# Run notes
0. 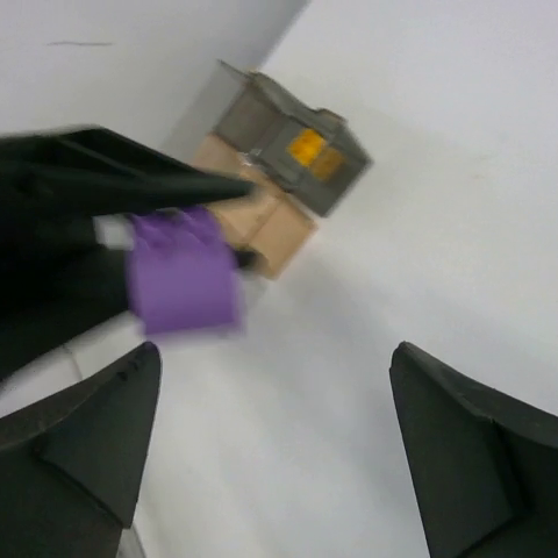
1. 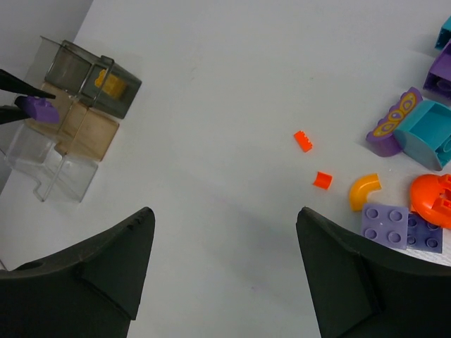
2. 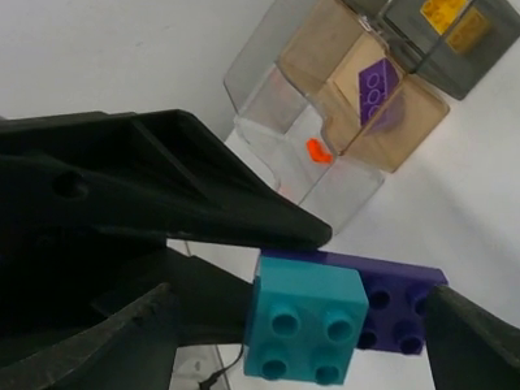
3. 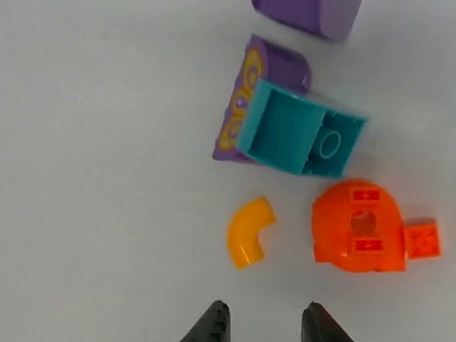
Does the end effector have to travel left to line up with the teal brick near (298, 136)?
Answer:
no
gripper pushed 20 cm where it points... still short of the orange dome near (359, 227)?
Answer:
no
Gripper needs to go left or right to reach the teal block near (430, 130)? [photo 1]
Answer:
right
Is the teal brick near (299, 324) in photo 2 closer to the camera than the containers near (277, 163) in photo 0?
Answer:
yes
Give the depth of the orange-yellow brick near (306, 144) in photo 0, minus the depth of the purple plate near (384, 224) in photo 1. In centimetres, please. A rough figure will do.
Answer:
26 cm
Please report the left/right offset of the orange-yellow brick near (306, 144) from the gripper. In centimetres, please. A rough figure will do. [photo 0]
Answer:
right: 3 cm
